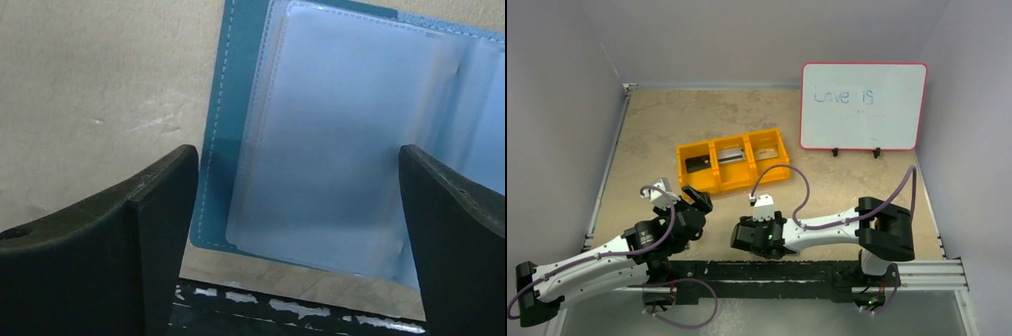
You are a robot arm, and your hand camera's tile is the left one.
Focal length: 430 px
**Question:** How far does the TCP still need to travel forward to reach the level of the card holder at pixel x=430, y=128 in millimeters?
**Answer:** 9

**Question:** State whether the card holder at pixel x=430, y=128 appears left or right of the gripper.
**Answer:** right

